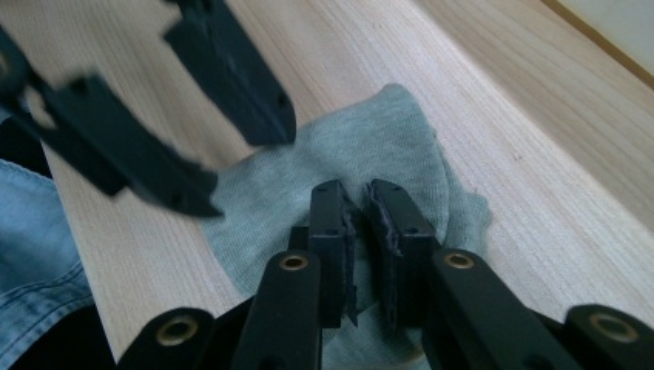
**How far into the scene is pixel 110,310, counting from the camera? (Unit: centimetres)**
About 12.1cm.

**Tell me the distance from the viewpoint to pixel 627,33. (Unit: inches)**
About 4.8in.

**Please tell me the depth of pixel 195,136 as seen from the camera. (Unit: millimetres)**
About 140mm.

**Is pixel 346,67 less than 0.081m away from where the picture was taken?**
No.

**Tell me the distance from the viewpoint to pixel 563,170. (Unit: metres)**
About 0.120m.

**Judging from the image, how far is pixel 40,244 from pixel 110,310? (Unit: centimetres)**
About 17.9cm.

